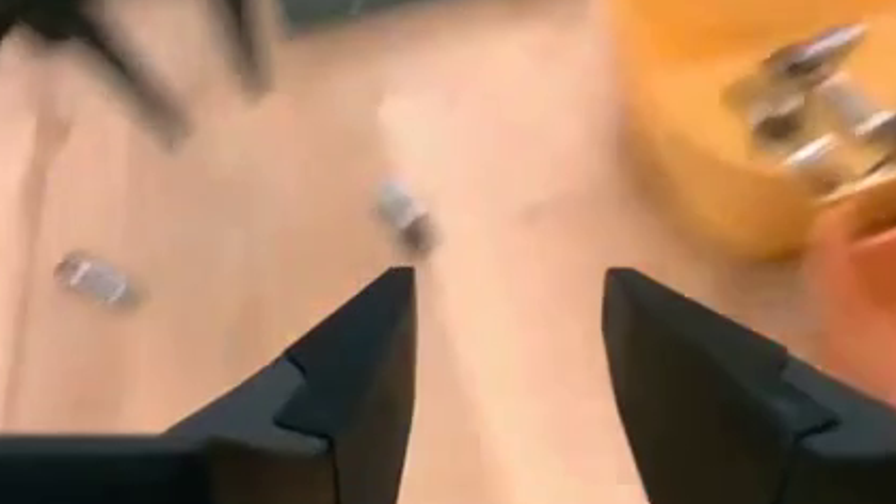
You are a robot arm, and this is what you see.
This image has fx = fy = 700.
Q: To grab the loose batteries at pixel column 94, row 278, do I steer left or right? Tell me briefly.
A: left
Q: How far must the jaws travel forward to reach the level of the loose batteries at pixel column 94, row 278? Round it. Tell me briefly.
A: Approx. 19 centimeters.
